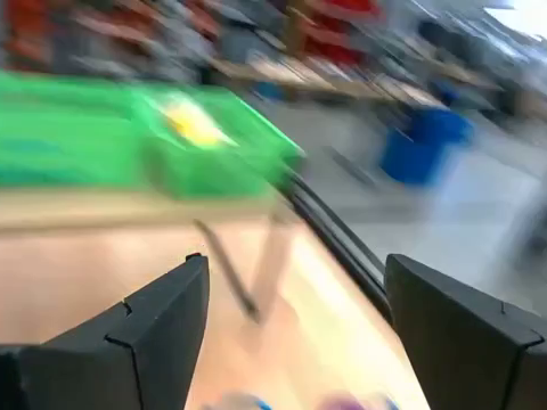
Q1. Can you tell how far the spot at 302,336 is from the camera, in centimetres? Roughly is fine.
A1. Approx. 40 cm.

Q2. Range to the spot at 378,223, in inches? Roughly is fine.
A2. Approx. 99 in.

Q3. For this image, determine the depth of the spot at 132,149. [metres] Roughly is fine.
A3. Approx. 0.29 m.

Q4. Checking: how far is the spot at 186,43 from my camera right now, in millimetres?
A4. Approx. 2039 mm.

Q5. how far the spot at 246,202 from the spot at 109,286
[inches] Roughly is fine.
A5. Approx. 8 in.

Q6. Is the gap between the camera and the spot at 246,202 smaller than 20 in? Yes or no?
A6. Yes.

